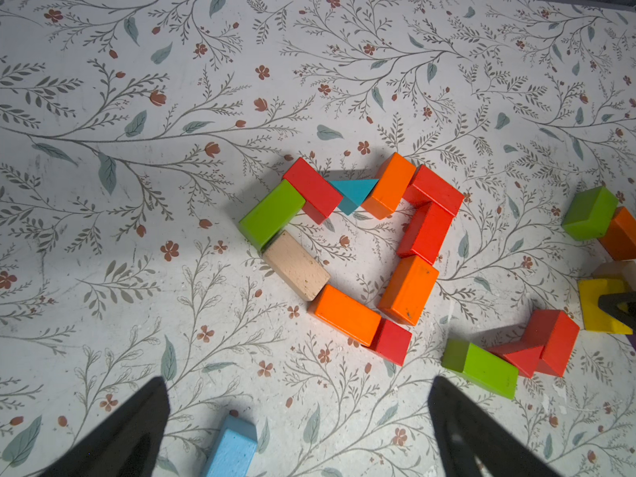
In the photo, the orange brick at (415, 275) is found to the right of the gripper.
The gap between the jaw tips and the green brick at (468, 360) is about 9 in.
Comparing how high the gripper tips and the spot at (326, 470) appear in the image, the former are higher.
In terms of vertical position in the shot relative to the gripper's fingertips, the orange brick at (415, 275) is further up.
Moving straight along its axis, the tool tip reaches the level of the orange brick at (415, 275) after 6 in.
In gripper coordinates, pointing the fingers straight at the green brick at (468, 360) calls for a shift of 7 in right and 5 in down.
